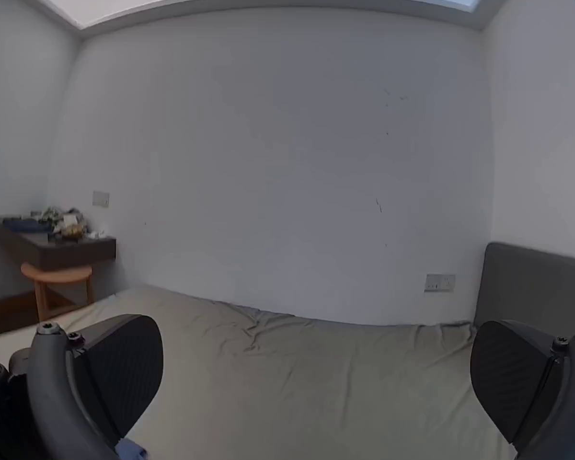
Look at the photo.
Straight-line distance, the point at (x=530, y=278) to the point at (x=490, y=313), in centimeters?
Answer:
It's about 36.5 centimeters.
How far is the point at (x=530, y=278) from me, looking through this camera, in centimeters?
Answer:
Around 82.1 centimeters.
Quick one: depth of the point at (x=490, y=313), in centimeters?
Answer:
110.7 centimeters, roughly.
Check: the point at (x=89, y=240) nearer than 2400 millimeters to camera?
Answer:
yep
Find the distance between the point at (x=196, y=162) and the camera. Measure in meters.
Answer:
1.515 meters, roughly.
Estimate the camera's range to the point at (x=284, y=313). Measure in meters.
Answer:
Looks like 1.494 meters.
